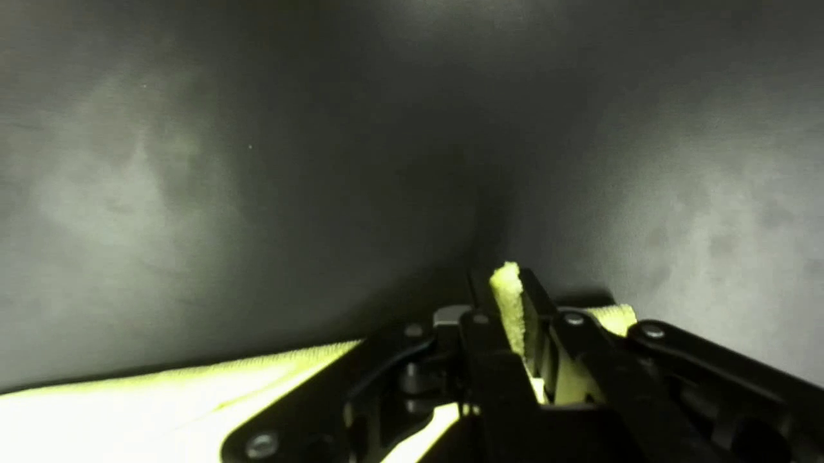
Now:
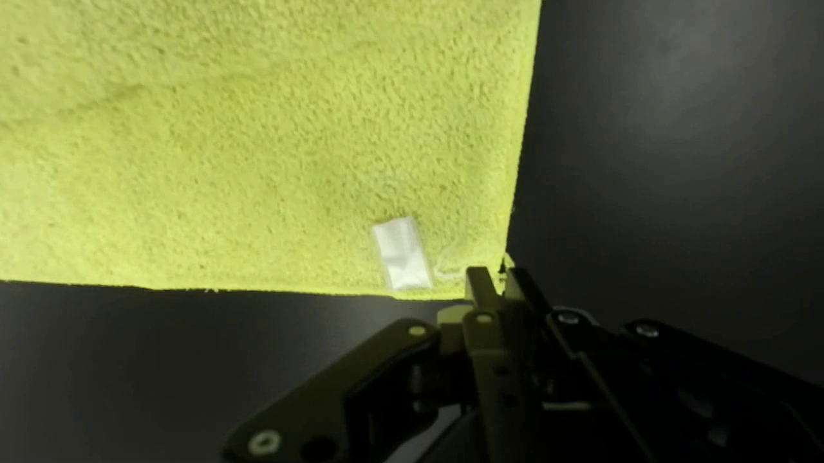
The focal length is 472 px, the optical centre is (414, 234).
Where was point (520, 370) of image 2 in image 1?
on the gripper
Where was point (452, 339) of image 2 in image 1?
on the gripper
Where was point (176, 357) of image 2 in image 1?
out of view
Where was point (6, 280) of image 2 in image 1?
out of view
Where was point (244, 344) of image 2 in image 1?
out of view
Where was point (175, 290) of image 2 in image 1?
out of view
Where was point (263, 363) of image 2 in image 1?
out of view
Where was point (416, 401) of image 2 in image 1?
on the gripper
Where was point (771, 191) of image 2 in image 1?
out of view
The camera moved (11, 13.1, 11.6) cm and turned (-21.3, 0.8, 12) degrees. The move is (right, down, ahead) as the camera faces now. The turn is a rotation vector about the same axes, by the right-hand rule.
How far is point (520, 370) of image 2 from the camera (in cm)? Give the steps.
Same point in image 1: it moves with the camera, so can't triangulate
Depth: about 9.8 cm
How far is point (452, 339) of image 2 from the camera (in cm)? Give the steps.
Same point in image 1: it moves with the camera, so can't triangulate
Depth: about 12.6 cm
